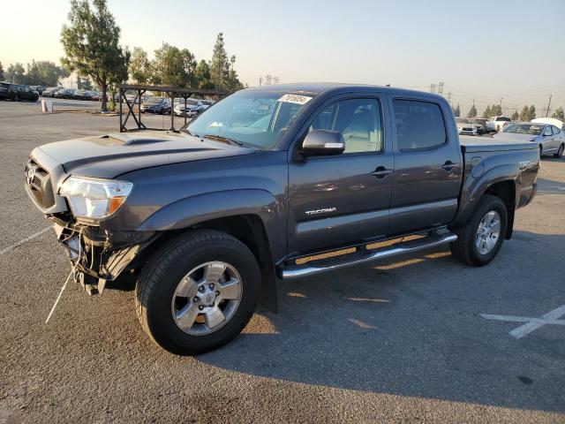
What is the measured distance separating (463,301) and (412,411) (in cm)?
189

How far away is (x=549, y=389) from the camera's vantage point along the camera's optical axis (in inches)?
116

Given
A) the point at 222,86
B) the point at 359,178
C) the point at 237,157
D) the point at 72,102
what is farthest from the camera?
the point at 222,86

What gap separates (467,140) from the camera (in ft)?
18.1

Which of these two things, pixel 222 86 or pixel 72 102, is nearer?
pixel 72 102

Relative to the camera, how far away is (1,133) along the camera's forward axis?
15.8 metres

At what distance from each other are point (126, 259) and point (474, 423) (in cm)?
234

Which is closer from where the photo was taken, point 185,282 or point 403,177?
point 185,282

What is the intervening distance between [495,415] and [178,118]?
32678 mm

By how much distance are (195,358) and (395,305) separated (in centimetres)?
194

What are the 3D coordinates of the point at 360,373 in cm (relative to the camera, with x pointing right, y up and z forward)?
(54, -111, 300)

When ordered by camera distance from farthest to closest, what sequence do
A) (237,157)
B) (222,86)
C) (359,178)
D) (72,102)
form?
(222,86) → (72,102) → (359,178) → (237,157)

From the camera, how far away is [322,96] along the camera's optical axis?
3617 mm

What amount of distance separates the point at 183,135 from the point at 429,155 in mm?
2397

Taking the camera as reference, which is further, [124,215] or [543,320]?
[543,320]

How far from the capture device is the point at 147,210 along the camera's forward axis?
8.93ft

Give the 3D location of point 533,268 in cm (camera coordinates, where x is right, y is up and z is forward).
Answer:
(304, -68, 530)

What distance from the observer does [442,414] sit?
2.64m

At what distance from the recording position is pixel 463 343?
11.4 ft

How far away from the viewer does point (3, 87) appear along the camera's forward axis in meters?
40.1

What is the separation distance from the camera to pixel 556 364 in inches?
128

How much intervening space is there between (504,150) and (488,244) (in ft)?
3.69

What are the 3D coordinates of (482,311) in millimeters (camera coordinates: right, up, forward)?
(1849, -918, 4043)
